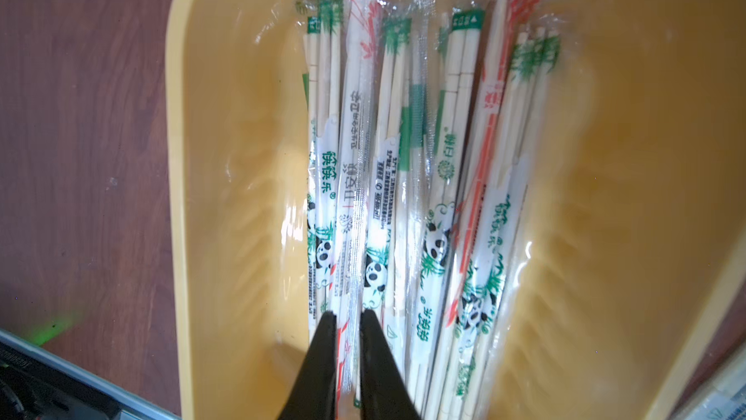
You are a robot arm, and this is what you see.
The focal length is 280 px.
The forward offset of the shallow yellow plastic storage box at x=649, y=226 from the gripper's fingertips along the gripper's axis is 1.3 centimeters.
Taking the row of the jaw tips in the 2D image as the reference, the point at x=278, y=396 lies below it.
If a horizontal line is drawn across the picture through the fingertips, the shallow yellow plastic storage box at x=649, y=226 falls above it.
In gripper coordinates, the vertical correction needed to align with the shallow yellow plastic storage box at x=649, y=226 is 3.1 centimeters up.
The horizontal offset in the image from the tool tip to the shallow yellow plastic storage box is 9.7 centimeters right.
